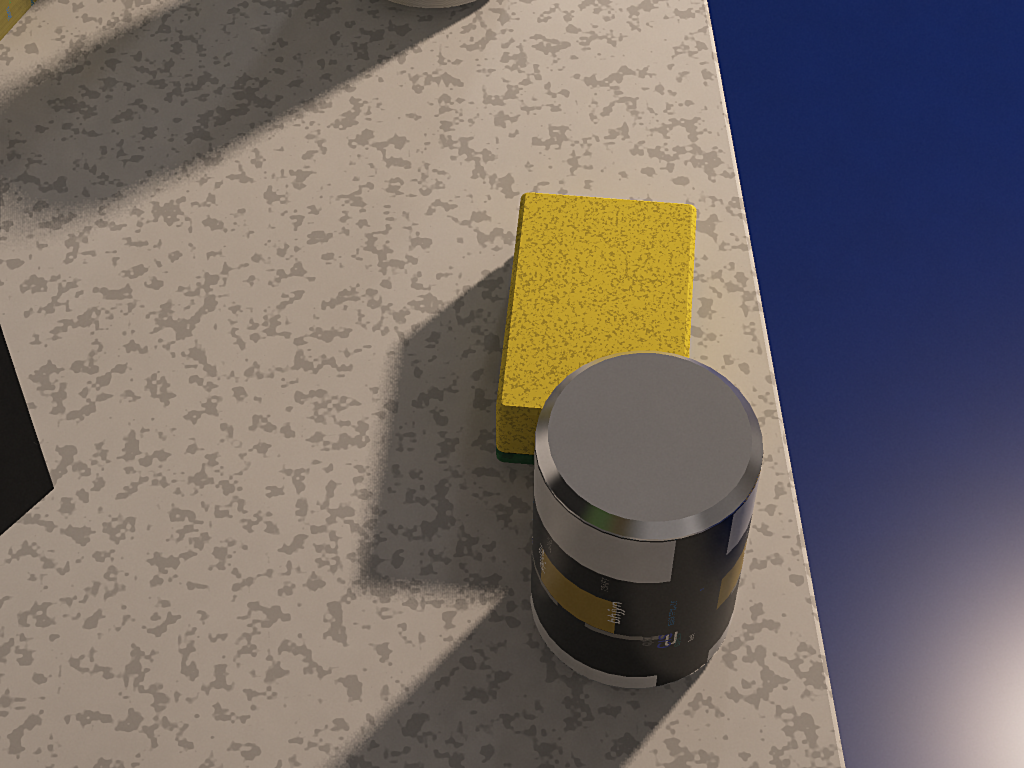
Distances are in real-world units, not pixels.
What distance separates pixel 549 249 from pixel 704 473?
17.6 cm

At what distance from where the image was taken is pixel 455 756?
27.65 inches

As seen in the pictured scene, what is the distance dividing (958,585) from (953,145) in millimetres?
528

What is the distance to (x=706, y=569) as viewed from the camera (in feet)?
2.153

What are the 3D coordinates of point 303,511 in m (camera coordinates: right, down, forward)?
(-0.079, 0.048, 0.761)

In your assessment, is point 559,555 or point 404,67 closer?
point 559,555

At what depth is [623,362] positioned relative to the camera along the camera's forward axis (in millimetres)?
666

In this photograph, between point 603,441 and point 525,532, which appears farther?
point 525,532

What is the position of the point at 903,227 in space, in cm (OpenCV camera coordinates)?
(39.3, -15.7, 202.1)

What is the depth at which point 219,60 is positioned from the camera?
0.899 metres

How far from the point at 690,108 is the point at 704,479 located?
0.288 m

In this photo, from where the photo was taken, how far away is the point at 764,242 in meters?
2.009

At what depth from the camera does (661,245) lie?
0.791m

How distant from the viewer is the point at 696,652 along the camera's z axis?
27.73 inches

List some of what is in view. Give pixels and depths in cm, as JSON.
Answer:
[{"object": "sponge", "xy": [588, 297], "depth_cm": 77.6}]

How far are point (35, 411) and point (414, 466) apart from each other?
0.495ft

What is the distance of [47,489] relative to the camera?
0.660 m

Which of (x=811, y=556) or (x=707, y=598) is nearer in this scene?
(x=707, y=598)
